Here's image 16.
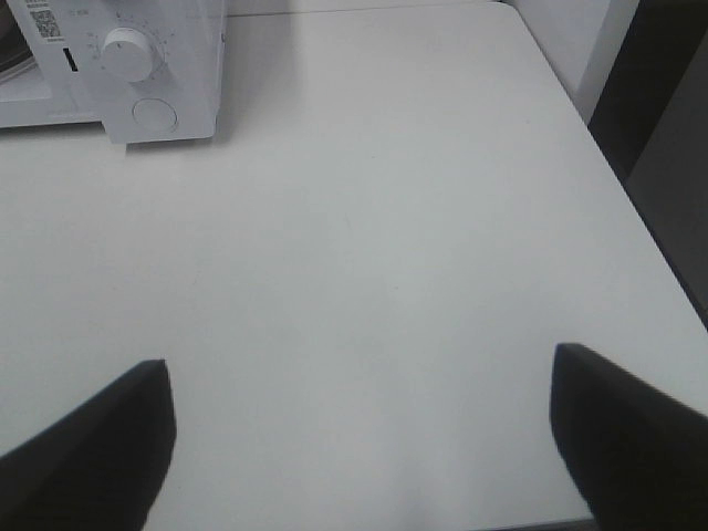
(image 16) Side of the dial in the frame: left.
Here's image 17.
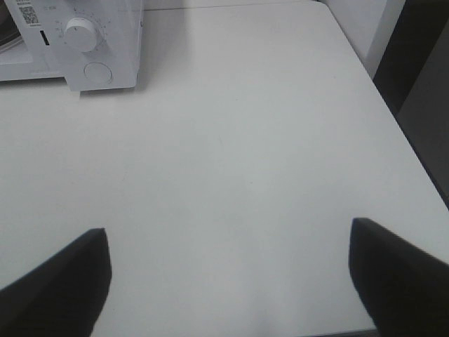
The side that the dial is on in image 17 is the left.
